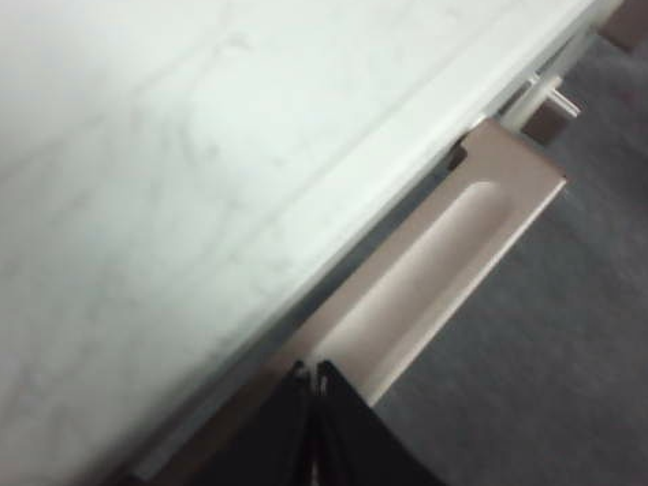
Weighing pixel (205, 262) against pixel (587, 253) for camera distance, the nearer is pixel (205, 262).
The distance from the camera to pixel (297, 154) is 13.5 centimeters.
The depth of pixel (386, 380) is 12.9 centimeters.
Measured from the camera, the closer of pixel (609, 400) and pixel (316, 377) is pixel (316, 377).
